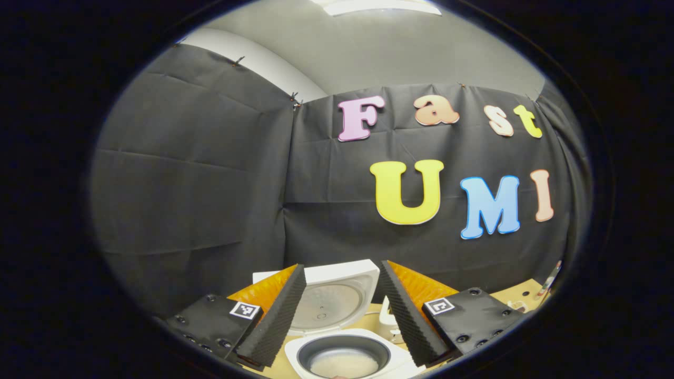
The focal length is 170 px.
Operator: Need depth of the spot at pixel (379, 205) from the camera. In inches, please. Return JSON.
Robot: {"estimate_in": 30.8}
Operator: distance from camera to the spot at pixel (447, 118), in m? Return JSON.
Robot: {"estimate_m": 0.689}
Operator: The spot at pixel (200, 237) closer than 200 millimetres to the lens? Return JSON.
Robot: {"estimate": false}
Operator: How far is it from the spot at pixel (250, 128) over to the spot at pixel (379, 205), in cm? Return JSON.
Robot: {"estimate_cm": 87.1}
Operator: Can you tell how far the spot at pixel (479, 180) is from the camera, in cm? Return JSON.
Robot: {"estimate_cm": 58.1}
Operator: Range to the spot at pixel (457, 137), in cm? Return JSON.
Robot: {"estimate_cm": 65.7}
